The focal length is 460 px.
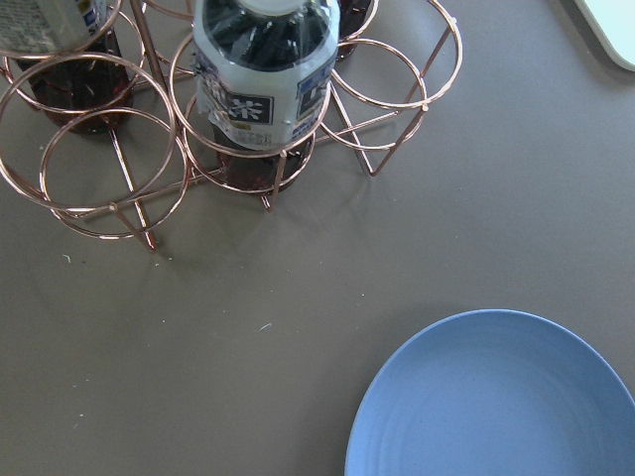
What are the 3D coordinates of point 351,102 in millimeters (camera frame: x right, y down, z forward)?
(28, -116, 387)

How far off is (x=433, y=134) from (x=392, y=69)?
0.067m

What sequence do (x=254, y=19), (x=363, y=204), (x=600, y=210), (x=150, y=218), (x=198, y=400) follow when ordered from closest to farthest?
1. (x=254, y=19)
2. (x=198, y=400)
3. (x=150, y=218)
4. (x=363, y=204)
5. (x=600, y=210)

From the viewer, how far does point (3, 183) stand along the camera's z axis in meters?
0.327

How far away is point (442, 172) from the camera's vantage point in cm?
38.5

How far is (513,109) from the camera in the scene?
1.345 ft

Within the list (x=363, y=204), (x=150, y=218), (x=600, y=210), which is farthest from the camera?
(x=600, y=210)

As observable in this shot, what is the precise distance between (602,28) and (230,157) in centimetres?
38.5

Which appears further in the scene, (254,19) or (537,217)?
(537,217)

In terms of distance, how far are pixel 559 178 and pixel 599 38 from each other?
157 mm

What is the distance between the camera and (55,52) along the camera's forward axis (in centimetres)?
23.9

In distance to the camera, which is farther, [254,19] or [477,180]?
[477,180]

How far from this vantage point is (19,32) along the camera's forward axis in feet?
0.735

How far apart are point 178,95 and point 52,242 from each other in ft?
0.475

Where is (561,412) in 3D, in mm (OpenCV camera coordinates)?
(183, 129, 347)

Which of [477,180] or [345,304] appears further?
[477,180]

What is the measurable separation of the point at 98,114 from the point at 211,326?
16.0 centimetres

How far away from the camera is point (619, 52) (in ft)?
1.410

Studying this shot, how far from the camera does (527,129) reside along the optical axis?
0.407 meters

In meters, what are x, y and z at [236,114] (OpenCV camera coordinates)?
(-0.037, -0.058, 0.213)

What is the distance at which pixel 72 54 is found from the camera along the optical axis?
240 millimetres

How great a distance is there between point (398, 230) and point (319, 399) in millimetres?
141

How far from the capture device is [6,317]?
12.14 inches
